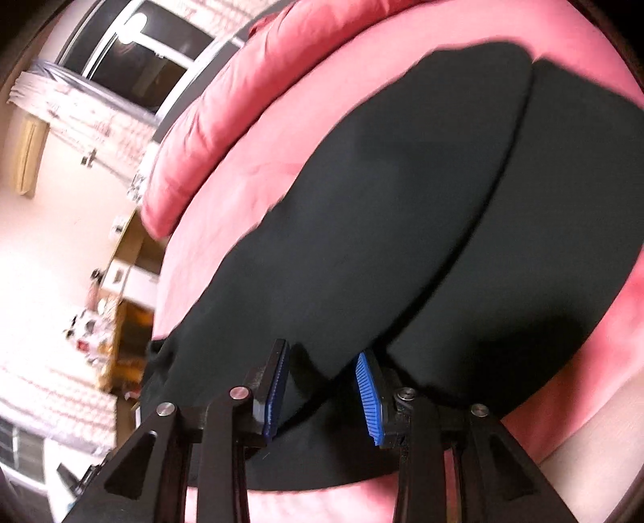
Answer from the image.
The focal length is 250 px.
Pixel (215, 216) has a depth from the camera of 43.0 cm.
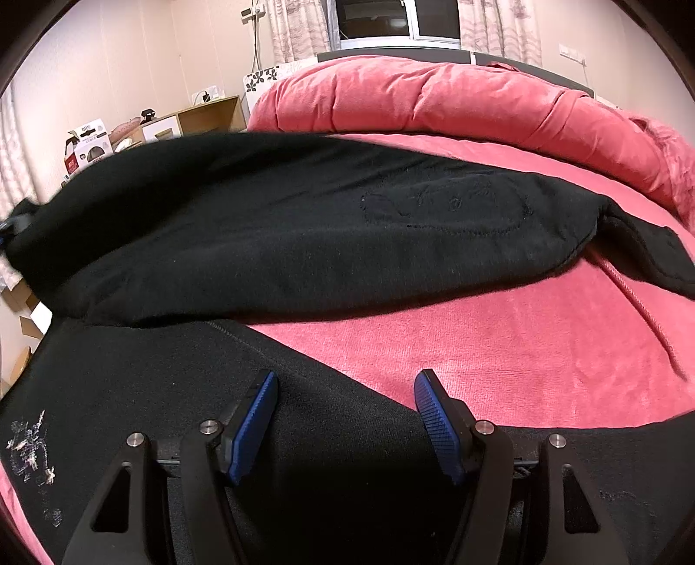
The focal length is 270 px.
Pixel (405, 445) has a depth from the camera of 9.0 cm.
